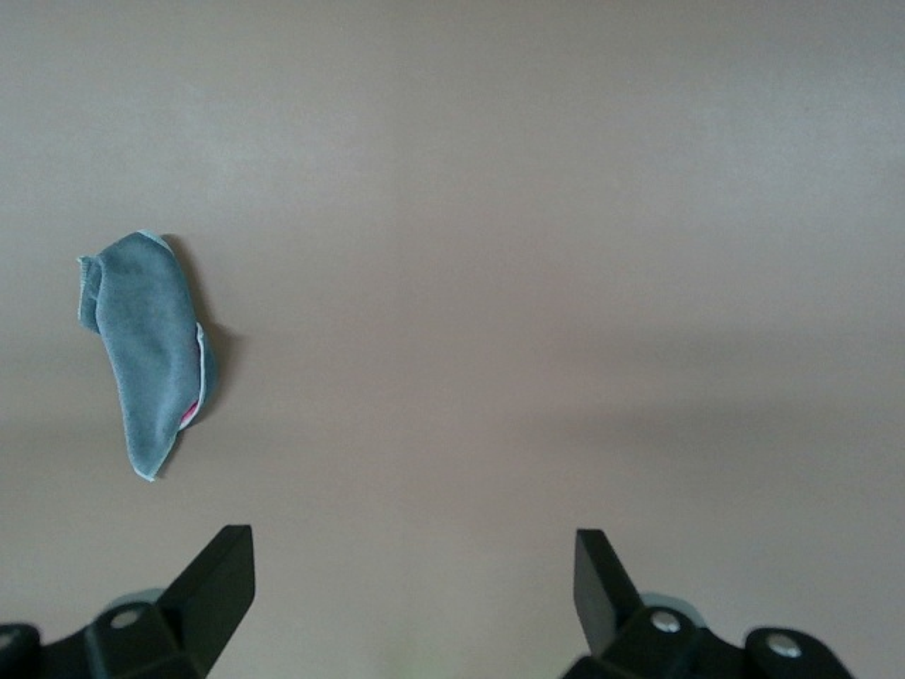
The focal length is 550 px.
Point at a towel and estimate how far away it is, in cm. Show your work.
Position in the image: (136, 300)
Opposite edges: (112, 245), (180, 431)
Span in the image = √((180 − 112)² + (431 − 245)²) = 198 px
Physical span ≈ 19.6 cm
Distance from the camera = focal length × physical span ÷ span in the image = 550 × 19.6 ÷ 198 = 54.4 cm
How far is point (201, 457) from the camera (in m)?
0.585
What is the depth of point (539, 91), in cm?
50.6
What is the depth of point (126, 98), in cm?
51.3
